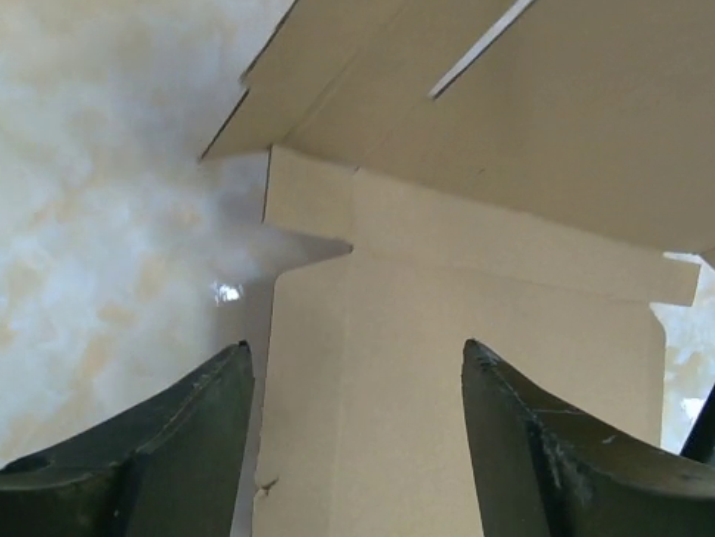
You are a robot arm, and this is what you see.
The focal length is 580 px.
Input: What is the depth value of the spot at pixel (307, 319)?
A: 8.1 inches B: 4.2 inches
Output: A
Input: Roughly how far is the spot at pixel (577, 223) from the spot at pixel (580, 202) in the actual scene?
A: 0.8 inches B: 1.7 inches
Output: A
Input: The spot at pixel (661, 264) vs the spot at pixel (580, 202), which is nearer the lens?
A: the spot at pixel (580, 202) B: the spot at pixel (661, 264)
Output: A
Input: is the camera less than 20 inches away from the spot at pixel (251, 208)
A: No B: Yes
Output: B
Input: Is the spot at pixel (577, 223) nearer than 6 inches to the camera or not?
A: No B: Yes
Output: A
